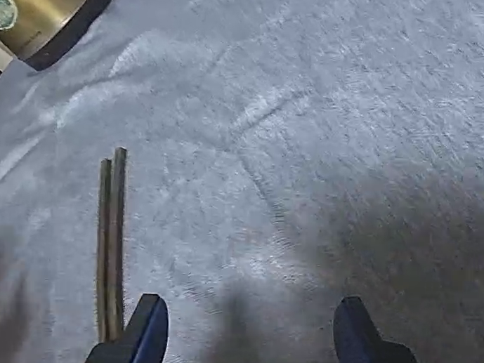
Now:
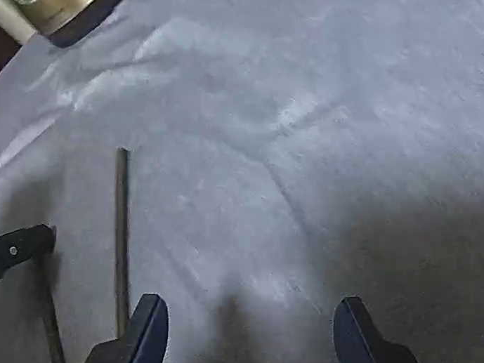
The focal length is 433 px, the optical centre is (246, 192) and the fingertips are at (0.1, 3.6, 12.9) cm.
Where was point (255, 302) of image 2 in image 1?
[242, 289]
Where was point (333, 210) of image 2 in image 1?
[302, 192]
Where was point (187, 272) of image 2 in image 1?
[173, 263]
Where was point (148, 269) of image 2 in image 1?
[137, 266]
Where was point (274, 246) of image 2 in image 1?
[251, 230]
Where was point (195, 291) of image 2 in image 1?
[182, 279]
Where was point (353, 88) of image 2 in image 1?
[313, 79]
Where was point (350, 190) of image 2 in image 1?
[315, 172]
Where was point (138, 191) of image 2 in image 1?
[123, 196]
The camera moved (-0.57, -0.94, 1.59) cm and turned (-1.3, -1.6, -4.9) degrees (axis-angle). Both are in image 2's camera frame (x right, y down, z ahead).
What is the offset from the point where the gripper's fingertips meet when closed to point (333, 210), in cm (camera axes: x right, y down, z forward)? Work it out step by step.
Match in image 1: (302, 192)
Lens distortion: small
Without the rotation = (302, 192) rotated by (1.3, 1.6, 4.9) degrees = (315, 187)
Shift in y = 187 - 210 = -23 px
Pixels from centre = 187 - 192 = -5 px
Depth = (focal length * move down - pixels from centre * move ahead) / shift = (433 * (-0.94) - (-5) * 1.59) / (-23) = (-407.02 - (-7.95)) / (-23) = -399.07 / (-23) = 17.4 cm
Right of the camera = (x - centre x) * depth / focal length = (333 - 246) * 17.4 / 433 = 3.5 cm
Down from the camera = (y - centre y) * depth / focal length = (210 - 192) * 17.4 / 433 = 0.7 cm
Offset = (right, down, depth) - fingertips = (3.5, 0.7, 17.4) - (0.1, 3.6, 12.9) = (3.4, -2.9, 4.5) cm
Would closing now pinch that exact spot? no
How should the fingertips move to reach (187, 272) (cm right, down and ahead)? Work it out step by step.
Match in image 1: (173, 263)
Lens distortion: small
Without the rotation = (173, 263) rotated by (1.3, 1.6, 4.9) degrees = (180, 247)
Shift in y = 247 - 272 = -25 px
Pixels from centre = 247 - 192 = 55 px
Depth = (focal length * move down - pixels from centre * move ahead) / shift = (433 * (-0.94) - 55 * 1.59) / (-25) = (-407.02 - 87.45) / (-25) = -494.47 / (-25) = 19.8 cm
Right of the camera = (x - centre x) * depth / focal length = (187 - 246) * 19.8 / 433 = -2.7 cm
Down from the camera = (y - centre y) * depth / focal length = (272 - 192) * 19.8 / 433 = 3.7 cm
Offset = (right, down, depth) - fingertips = (-2.7, 3.7, 19.8) - (0.1, 3.6, 12.9) = (-2.8, 0.1, 6.9) cm
Would closing now pinch that exact spot? no
